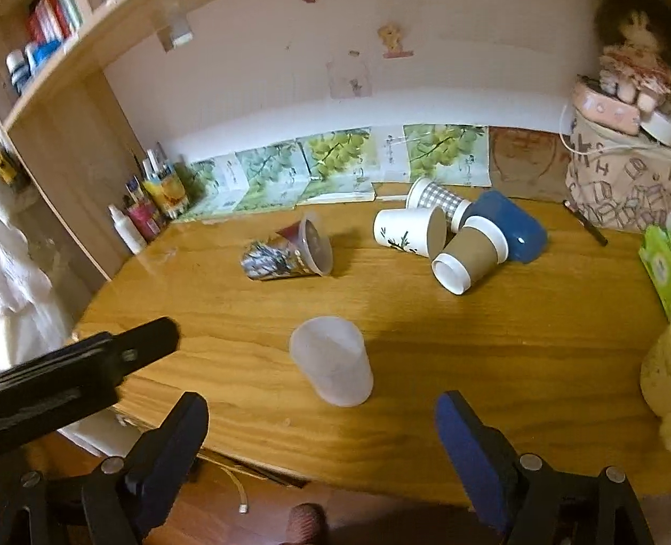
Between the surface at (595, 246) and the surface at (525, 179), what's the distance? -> 0.195 meters
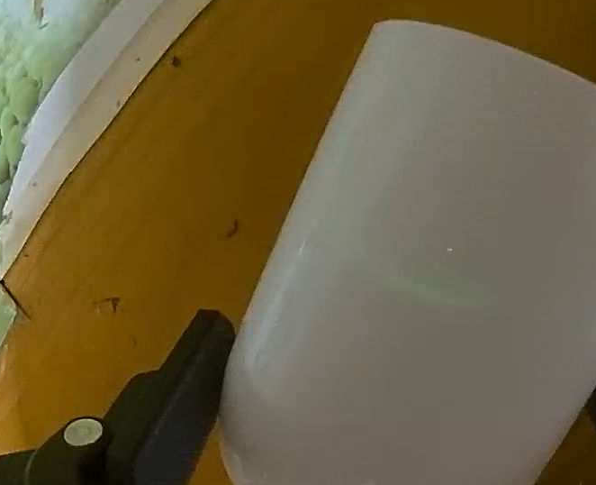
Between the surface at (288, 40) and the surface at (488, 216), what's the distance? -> 0.085 meters
